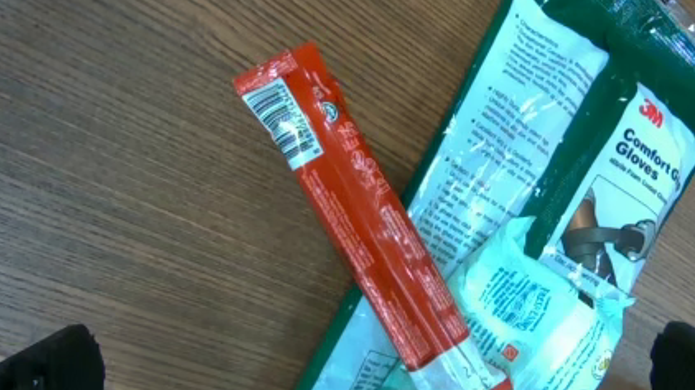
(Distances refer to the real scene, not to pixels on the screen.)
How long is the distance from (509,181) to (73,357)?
0.575ft

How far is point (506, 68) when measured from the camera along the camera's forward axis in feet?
0.699

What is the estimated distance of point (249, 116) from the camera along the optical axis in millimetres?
195

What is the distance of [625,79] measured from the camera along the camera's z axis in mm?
228

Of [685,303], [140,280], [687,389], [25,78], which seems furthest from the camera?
[685,303]

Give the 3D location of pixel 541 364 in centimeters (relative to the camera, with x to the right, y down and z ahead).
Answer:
(7.5, 6.5, 20.5)

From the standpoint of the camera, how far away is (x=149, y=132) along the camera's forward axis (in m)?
0.186

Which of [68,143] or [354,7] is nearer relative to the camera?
[68,143]

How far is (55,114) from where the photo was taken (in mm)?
177

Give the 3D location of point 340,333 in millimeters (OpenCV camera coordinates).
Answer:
(-3, 54, 212)

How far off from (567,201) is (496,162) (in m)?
0.040

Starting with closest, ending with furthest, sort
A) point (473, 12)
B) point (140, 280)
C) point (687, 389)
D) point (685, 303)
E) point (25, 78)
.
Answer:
1. point (687, 389)
2. point (25, 78)
3. point (140, 280)
4. point (473, 12)
5. point (685, 303)

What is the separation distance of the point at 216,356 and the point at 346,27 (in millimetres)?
133

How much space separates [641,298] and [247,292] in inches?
7.89

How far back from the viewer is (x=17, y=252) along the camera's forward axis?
0.592 feet

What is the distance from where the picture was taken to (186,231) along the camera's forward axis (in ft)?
0.641

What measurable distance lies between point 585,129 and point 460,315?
10.0 centimetres

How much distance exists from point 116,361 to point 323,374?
0.075m

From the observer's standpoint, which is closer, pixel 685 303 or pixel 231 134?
pixel 231 134

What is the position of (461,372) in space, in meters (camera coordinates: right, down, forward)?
(0.041, 0.063, 0.192)

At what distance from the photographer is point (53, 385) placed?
80 mm

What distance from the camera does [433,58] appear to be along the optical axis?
213mm

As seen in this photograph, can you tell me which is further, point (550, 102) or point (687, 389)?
point (550, 102)
